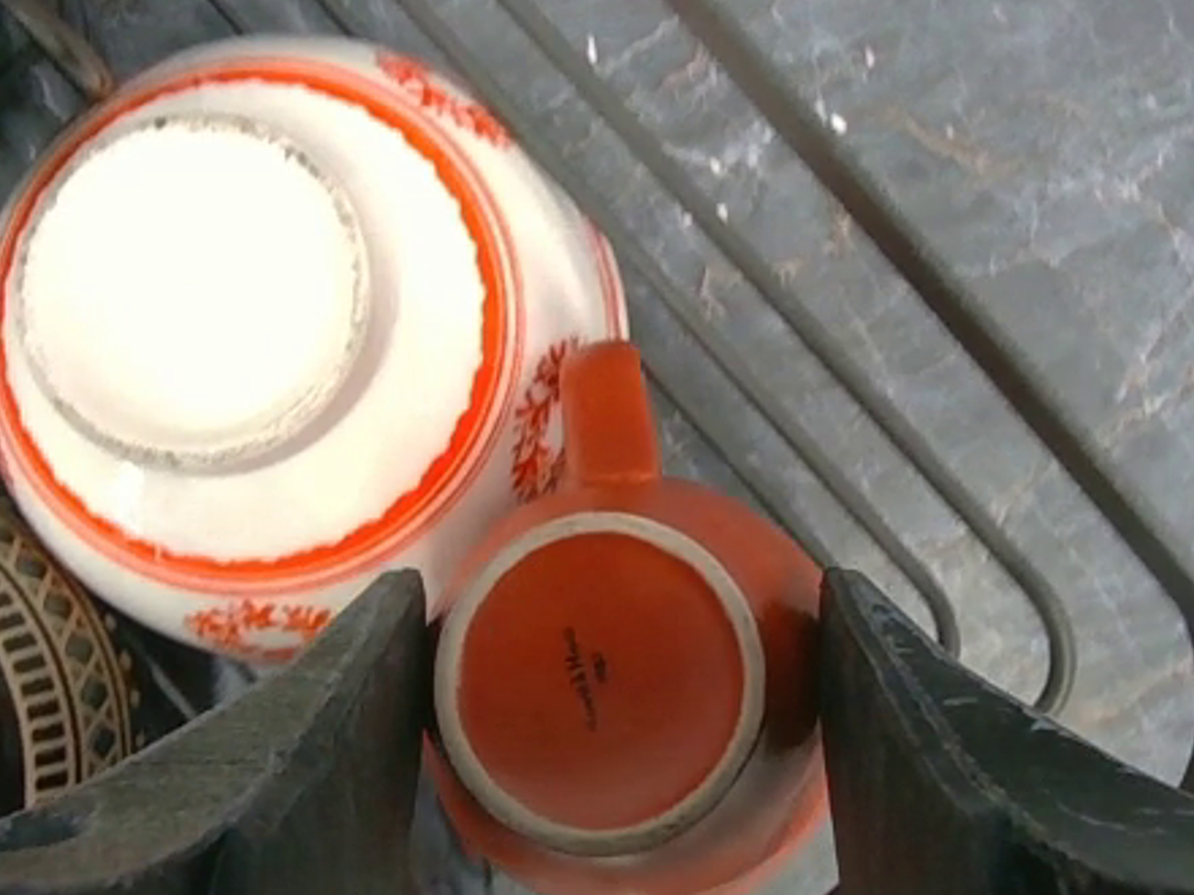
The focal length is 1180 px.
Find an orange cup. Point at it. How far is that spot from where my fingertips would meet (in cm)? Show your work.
Where the fingertips would meet: pixel (643, 603), depth ≈ 14.9 cm
Orange cup: pixel (628, 744), depth ≈ 12.4 cm
Forward = object depth - fingertip depth = 12.4 - 14.9 = -2.5 cm
Right of the fingertips ≈ -0.1 cm
Down from the fingertips ≈ 1.2 cm
Straight-line distance = √(forward² + right² + down²) = √((-2.5)² + (-0.1)² + 1.2²) = 2.8 cm
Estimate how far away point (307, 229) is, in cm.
15.7
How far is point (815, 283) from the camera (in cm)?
24.3
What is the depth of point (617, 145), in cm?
24.4
